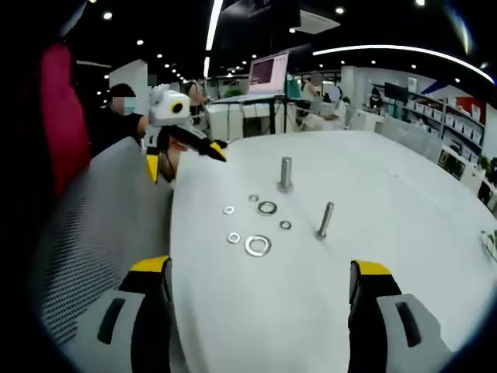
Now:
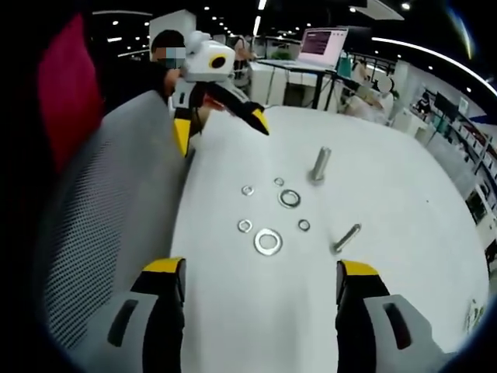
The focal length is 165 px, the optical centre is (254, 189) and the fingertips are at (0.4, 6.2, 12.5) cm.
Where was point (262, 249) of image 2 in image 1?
[254, 252]
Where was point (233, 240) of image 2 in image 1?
[225, 251]
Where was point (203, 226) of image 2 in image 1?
[195, 246]
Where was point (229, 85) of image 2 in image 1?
[189, 127]
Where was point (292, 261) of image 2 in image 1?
[284, 256]
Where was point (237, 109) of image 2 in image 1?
[197, 145]
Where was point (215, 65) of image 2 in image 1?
[175, 111]
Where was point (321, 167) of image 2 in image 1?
[287, 175]
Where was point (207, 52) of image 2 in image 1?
[168, 100]
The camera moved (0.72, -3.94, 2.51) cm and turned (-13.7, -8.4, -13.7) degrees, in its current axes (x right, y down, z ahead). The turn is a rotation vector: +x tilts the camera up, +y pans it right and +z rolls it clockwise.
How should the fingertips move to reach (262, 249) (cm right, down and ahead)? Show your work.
In image 1: (254, 252)
Lens distortion: small
Without the rotation = (254, 252) rotated by (13.7, 8.4, 13.7) degrees = (268, 211)
Shift in y = 211 - 249 = -38 px
Pixels from centre = 211 - 189 = 22 px
Depth = (focal length × move down - pixels from centre × move ahead) / shift = (165 × (-3.94) - 22 × 2.51) / (-38) = (-650.1 - 55.22) / (-38) = -705.32 / (-38) = 18.6 cm
Right of the camera ≈ 1.0 cm
Down from the camera ≈ 7.0 cm
From the fingertips = (right, down, depth) - fingertips = (1.0, 7.0, 18.6) - (0.4, 6.2, 12.5) = (0.6, 0.8, 6.1) cm
Between the fingers? no
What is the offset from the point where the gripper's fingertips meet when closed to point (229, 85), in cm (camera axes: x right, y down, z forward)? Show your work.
In image 1: (189, 127)
Lens distortion: too large to triangulate
Depth by eye ≈ 23.2 cm
Right of the camera ≈ -4.1 cm
Down from the camera ≈ -17.2 cm
From the fingertips = (right, down, depth) - fingertips = (-4.1, -17.2, 23.2) - (0.4, 6.2, 12.5) = (-4.5, -23.4, 10.7) cm
Between the fingers? no
